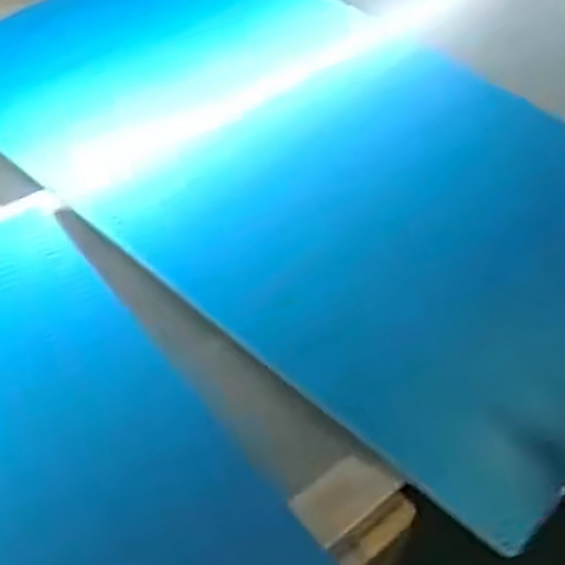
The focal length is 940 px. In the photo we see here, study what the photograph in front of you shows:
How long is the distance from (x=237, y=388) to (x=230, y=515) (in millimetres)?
69

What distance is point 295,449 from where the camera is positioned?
516 mm

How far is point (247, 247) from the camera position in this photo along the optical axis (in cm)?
63.5

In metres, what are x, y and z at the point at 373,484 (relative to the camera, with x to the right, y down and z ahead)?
(0.046, 0.106, 0.524)

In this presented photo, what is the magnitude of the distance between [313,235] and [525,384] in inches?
6.29

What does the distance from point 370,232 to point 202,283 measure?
11.7 centimetres

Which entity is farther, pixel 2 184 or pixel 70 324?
pixel 2 184

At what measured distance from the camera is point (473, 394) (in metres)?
0.59

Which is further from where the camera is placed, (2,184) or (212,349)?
(2,184)

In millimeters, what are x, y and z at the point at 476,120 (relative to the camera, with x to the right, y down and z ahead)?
(135, -115, 675)

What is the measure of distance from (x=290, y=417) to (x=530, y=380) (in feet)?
0.51

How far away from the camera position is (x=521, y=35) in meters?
1.46

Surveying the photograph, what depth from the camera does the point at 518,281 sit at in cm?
61.7

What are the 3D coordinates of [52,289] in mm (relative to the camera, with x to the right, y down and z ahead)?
(-137, 4, 550)

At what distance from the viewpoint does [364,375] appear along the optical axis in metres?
0.60

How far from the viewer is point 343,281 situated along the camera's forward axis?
62.7 cm

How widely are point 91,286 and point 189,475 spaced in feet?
0.42

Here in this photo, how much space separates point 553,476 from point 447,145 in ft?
0.77

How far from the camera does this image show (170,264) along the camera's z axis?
0.62 metres

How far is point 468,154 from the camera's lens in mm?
658
